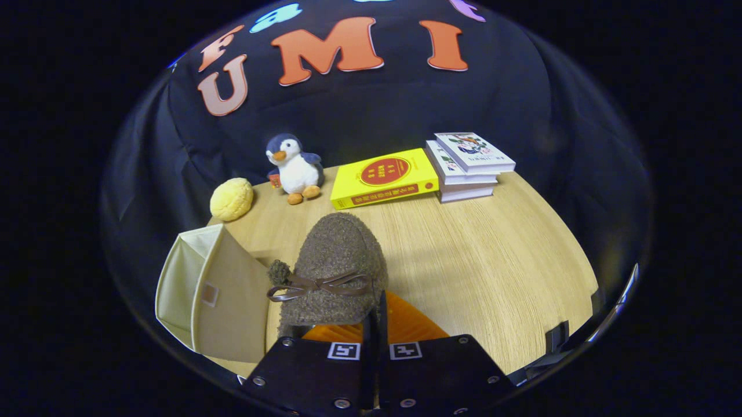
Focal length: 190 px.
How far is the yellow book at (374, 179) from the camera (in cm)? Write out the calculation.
Physical span ≈ 26.4 cm
Edges: (333, 188), (433, 168)
Span in pixels = √((433 − 333)² + (188 − 168)²) = 102 px
Distance = focal length × physical span / span in pixels = 190 × 26.4 / 102 = 49.2 cm
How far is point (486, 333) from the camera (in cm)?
20.6
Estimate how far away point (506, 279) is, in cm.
27.2
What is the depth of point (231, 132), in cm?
58.1
